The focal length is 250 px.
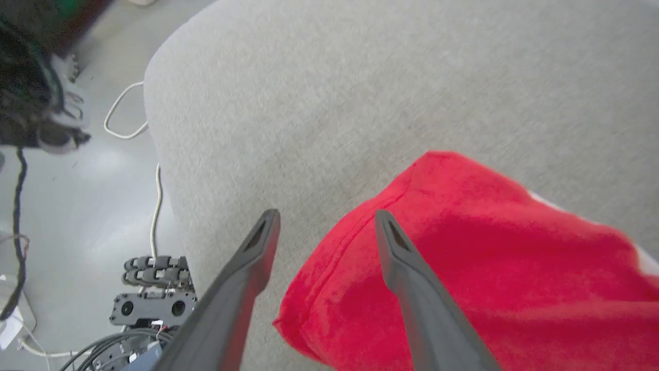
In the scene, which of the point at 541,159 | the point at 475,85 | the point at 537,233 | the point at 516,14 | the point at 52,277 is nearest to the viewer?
the point at 537,233

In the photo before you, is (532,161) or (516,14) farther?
(516,14)

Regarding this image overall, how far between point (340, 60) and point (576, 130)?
19.5cm

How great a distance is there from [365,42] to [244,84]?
0.126 metres

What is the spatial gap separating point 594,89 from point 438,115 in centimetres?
10.3

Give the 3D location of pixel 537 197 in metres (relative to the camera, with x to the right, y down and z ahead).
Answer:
(0.118, -0.004, 0.140)

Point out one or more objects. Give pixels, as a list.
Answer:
- white cord [107,119]

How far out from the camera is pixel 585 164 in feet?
0.464

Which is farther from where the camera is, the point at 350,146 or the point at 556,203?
the point at 350,146

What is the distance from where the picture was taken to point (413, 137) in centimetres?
18.4

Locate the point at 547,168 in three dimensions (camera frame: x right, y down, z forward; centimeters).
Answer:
(13.0, -2.2, 14.7)

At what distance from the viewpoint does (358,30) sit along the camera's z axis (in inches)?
10.33

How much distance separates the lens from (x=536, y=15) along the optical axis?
0.208 m

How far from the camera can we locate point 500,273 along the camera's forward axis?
12.6cm

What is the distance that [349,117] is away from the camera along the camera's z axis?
0.211 m

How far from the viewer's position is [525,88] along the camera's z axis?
174 mm

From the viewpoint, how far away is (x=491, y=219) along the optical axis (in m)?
0.130

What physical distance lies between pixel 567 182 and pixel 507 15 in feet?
0.577
